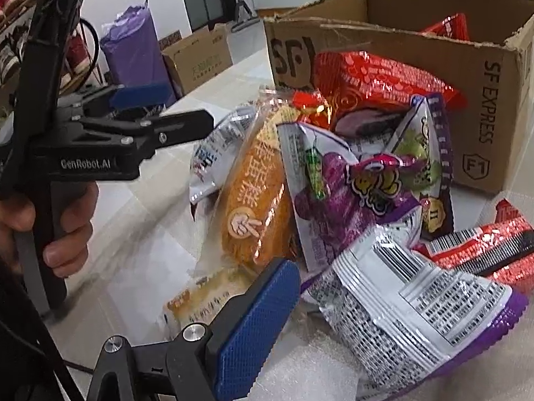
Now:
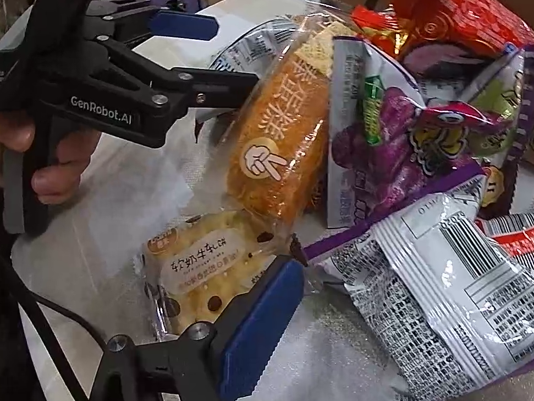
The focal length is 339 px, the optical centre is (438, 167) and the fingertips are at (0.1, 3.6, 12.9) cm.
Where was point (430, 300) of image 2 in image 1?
[372, 304]
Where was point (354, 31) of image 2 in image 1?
[296, 111]
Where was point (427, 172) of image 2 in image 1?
[378, 213]
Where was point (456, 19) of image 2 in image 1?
[362, 90]
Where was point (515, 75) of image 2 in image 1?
[421, 121]
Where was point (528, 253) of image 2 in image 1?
[465, 262]
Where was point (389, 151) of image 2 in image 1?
[335, 201]
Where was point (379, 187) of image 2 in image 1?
[336, 231]
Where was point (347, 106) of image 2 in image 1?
[298, 173]
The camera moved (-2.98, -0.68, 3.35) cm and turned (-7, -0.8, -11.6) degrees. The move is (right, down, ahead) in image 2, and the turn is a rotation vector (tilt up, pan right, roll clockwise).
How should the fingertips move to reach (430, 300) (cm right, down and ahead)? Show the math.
Match in image 1: (372, 304)
Lens distortion: too large to triangulate
Depth ≈ 9.5 cm
Right of the camera ≈ -0.2 cm
Down from the camera ≈ 4.0 cm
From the fingertips = (right, down, depth) - fingertips = (-0.2, 4.0, 9.5) - (0.1, 3.6, 12.9) = (-0.3, 0.4, -3.4) cm
Between the fingers? maybe
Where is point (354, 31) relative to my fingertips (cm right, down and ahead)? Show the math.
Match in image 1: (296, 111)
Lens distortion: too large to triangulate
Depth ≈ 12.8 cm
Right of the camera ≈ -3.4 cm
Down from the camera ≈ -5.6 cm
From the fingertips = (right, down, depth) - fingertips = (-3.4, -5.6, 12.8) - (0.1, 3.6, 12.9) = (-3.5, -9.2, -0.1) cm
Between the fingers? no
